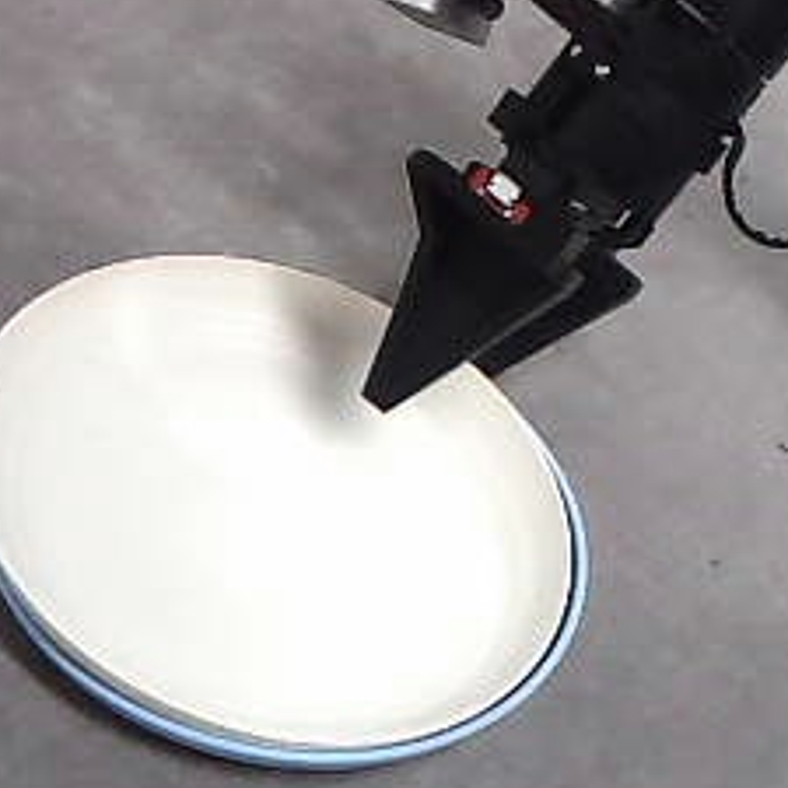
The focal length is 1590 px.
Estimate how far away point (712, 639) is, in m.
0.575
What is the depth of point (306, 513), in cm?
54.1
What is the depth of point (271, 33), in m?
0.740
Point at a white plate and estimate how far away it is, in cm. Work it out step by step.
Pixel: (288, 576)
Edges: (1, 335), (520, 698)
Size in pixels = sqrt((520 - 1)^2 + (698 - 335)^2) = 633 px
Physical size: about 20.3 cm
Distance from the camera = focal length * physical size / size in pixels = 1590 * 20.3 / 633 = 51.0 cm
